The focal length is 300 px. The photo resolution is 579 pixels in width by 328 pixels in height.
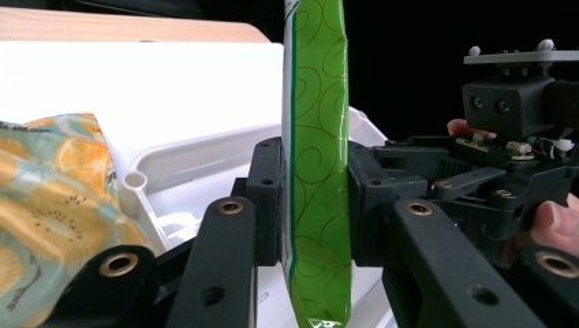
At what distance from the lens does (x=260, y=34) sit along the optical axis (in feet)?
1.894

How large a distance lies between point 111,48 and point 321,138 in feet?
1.141

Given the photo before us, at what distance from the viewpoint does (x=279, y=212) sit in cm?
8.8

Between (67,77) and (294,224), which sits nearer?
(294,224)

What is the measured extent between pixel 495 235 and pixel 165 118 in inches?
11.40

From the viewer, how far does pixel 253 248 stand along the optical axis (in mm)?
62

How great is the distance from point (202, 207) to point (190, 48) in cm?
25.5

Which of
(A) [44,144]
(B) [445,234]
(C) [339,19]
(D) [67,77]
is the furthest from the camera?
(D) [67,77]

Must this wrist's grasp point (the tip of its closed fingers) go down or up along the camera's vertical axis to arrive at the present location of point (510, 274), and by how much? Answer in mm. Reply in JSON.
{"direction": "down", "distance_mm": 21}

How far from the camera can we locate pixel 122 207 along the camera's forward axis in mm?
215

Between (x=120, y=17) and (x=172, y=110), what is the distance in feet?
0.707

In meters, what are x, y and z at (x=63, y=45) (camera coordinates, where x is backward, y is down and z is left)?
(-0.306, -0.123, 0.235)

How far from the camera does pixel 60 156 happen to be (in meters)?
0.200

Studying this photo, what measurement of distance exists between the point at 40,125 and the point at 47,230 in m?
0.105

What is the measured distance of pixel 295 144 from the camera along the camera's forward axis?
0.302ft

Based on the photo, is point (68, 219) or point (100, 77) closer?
point (68, 219)

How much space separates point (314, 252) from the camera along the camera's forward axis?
0.298 feet

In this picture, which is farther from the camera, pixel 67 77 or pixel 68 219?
pixel 67 77

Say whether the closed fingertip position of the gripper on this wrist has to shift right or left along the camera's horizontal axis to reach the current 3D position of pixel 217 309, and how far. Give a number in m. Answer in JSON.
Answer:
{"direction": "left", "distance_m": 0.021}

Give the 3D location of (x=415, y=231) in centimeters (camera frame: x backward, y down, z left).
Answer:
(-6.5, 1.5, -2.8)

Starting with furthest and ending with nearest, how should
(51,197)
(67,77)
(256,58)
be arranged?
(256,58), (67,77), (51,197)

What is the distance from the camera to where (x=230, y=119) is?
1.133 feet

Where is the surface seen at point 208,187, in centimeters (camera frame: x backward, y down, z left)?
(-27.1, 2.2, 7.4)

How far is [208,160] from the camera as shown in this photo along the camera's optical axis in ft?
0.914

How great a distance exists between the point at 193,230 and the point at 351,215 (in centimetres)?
18.2

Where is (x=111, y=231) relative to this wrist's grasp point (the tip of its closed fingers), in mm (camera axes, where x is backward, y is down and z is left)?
(-39, 32, 101)

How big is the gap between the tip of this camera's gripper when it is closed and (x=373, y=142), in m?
0.316
